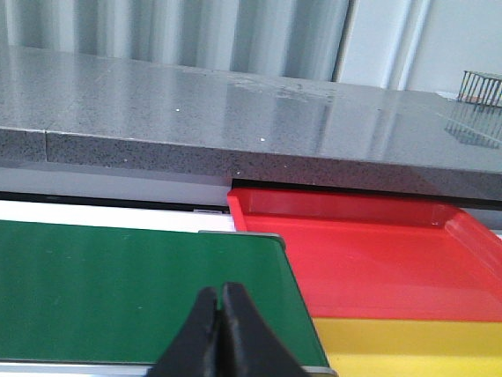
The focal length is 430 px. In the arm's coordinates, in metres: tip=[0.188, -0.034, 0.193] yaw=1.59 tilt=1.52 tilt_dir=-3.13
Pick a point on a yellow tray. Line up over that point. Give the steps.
Yellow tray: at (405, 370)
Spot straight below the gripper: below the picture
Offset right in the picture ≈ 0.160 m
Offset up in the picture ≈ 0.179 m
Picture right, in the arm's axes = (cos(yaw), sin(yaw)) = (cos(1.59), sin(1.59)) = (-0.019, 1.000)
Picture up, in the arm's axes = (-sin(yaw), cos(yaw)) = (-1.000, -0.019)
Move = offset right · picture right + offset up · picture up = 0.160 · (-0.019, 1.000) + 0.179 · (-1.000, -0.019) = (-0.182, 0.157) m
New position = tip + move = (0.188, -0.034) + (-0.182, 0.157) = (0.006, 0.123) m
Distance to move = √((-0.182)² + 0.157²) = 0.240 m
Already lined up (within 0.02 m)? 0.240 ≥ 0.02, so no
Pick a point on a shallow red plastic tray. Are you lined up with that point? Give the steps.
Shallow red plastic tray: at (372, 257)
Spot straight below the gripper: below the picture
Offset right in the picture ≈ 0.188 m
Offset up in the picture ≈ 0.348 m
Picture right, in the arm's axes = (cos(yaw), sin(yaw)) = (cos(1.59), sin(1.59)) = (-0.019, 1.000)
Picture up, in the arm's axes = (-sin(yaw), cos(yaw)) = (-1.000, -0.019)
Move = offset right · picture right + offset up · picture up = 0.188 · (-0.019, 1.000) + 0.348 · (-1.000, -0.019) = (-0.352, 0.181) m
New position = tip + move = (0.188, -0.034) + (-0.352, 0.181) = (-0.164, 0.147) m
Distance to move = √((-0.352)² + 0.181²) = 0.396 m
Lined up (within 0.02 m)? 0.396 ≥ 0.02, so no
